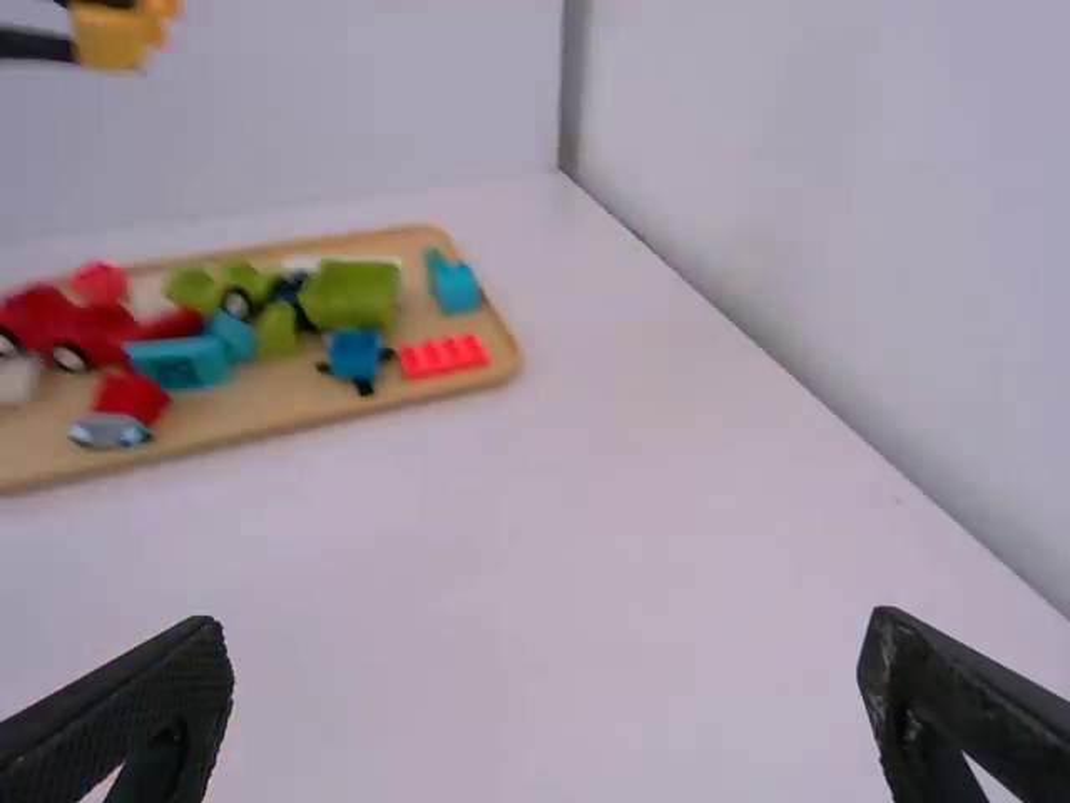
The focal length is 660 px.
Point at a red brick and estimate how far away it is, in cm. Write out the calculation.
Location: (443, 355)
Edges: (400, 366), (483, 347)
Apparent size = √((483 − 400)² + (366 − 347)²) = 85 px
Real size ≈ 6.4 cm
Distance = focal length × real size ÷ apparent size = 660 × 6.4 ÷ 85 = 49.7 cm
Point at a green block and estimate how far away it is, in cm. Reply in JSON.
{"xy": [353, 296], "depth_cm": 52.2}
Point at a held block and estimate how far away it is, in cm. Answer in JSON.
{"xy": [116, 37], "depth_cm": 27.0}
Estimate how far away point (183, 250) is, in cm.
64.0
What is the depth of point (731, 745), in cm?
29.6
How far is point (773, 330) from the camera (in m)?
0.560
